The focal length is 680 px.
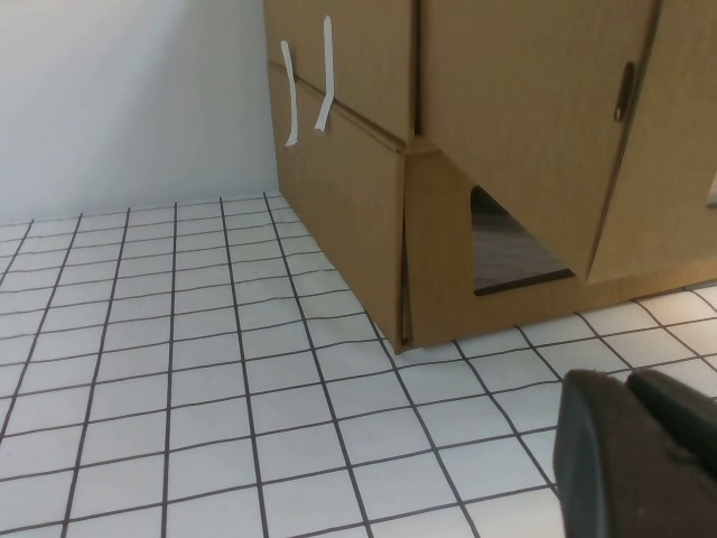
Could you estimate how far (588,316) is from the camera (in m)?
0.49

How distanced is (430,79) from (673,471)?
0.31 meters

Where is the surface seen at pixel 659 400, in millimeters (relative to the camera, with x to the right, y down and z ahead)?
(46, 18, 103)

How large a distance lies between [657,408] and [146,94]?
2.148 ft

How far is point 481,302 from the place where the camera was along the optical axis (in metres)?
0.46

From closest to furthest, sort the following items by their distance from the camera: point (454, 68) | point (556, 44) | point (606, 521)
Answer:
point (606, 521), point (556, 44), point (454, 68)

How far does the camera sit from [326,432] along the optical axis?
1.280 ft

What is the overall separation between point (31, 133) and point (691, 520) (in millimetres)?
705

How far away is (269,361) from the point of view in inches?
17.94

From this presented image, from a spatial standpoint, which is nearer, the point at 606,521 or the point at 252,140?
the point at 606,521

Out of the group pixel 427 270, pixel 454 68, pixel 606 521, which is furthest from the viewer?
pixel 427 270

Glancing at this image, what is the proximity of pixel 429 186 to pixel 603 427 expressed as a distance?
1.057 ft

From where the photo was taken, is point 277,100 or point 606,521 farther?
point 277,100

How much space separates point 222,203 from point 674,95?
1.820 feet

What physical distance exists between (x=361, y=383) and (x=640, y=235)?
21.2 centimetres

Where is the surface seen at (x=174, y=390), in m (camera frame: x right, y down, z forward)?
(-0.112, 0.071, 0.431)

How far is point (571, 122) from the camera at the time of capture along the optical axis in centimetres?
25.9

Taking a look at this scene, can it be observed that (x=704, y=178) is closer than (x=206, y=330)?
Yes

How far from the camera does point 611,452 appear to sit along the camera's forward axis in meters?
0.09

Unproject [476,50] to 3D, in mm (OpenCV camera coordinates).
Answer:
(57, -104, 312)

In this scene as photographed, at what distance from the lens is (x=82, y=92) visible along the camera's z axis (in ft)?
2.16

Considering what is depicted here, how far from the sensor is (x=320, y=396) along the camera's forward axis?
0.42 metres

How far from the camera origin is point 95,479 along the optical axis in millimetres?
363
